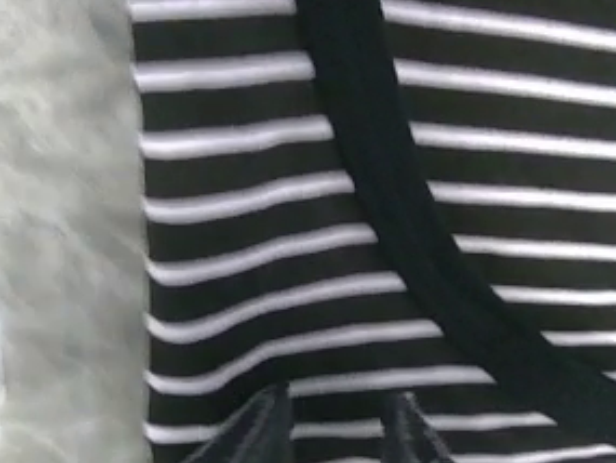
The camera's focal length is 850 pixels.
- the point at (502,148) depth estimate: 0.147m
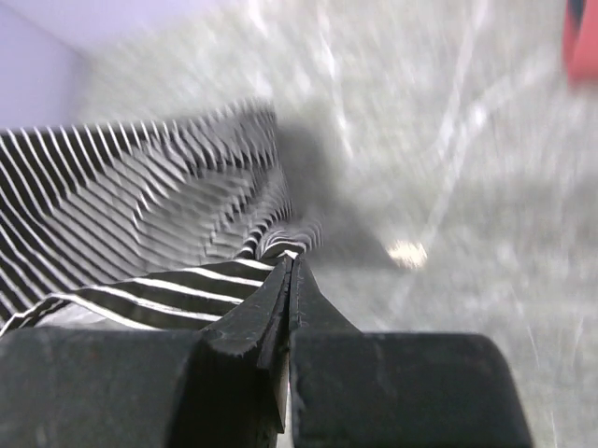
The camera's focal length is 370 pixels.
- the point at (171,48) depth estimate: 0.635m
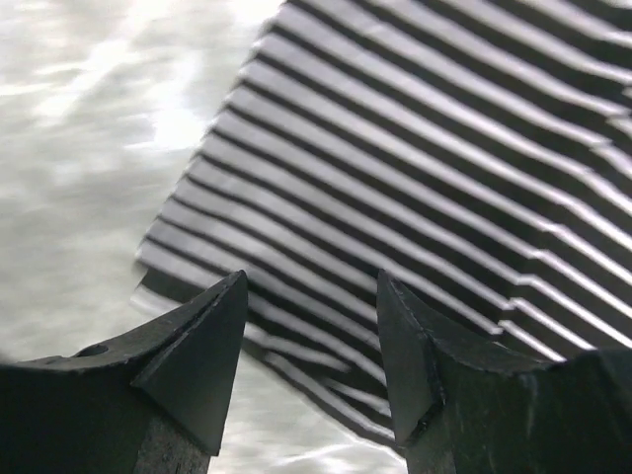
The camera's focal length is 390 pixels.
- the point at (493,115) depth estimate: 0.132m
